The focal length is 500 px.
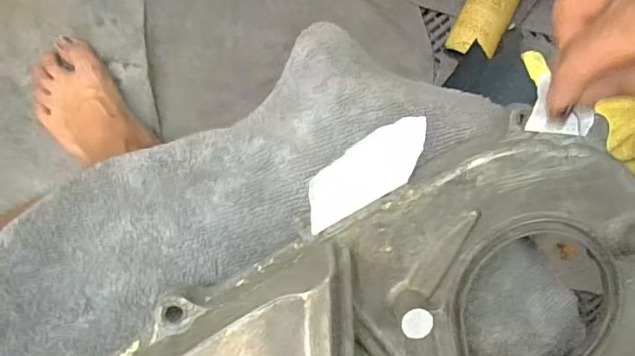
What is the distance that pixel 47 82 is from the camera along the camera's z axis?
69.6cm

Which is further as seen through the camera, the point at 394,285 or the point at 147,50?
the point at 147,50

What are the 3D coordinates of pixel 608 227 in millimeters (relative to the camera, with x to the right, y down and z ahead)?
(124, 21, 198)

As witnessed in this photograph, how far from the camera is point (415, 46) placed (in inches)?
27.19

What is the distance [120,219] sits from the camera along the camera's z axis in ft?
0.877

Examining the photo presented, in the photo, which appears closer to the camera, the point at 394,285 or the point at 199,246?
the point at 394,285

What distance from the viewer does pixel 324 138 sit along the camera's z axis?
0.218 meters

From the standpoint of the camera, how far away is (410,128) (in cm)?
18.8

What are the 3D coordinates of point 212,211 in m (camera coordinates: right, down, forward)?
(-0.046, 0.015, 0.235)

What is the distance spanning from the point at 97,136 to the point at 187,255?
0.515 meters

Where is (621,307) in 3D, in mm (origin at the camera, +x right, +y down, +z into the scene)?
(133, 57, 203)

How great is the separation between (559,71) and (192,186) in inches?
6.55

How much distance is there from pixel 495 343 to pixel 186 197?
15.6 cm

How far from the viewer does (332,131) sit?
21.8cm

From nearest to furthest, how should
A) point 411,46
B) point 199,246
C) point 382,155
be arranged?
1. point 382,155
2. point 199,246
3. point 411,46

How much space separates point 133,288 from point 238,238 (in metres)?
0.065

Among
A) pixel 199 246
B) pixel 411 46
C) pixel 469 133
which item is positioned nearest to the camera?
pixel 469 133

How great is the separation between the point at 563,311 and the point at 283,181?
0.480 ft

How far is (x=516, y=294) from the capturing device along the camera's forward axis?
0.221m

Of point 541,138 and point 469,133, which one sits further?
point 469,133

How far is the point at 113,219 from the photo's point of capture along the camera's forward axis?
0.270m

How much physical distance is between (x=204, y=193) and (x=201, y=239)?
0.069ft

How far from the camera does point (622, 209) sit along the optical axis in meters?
0.197
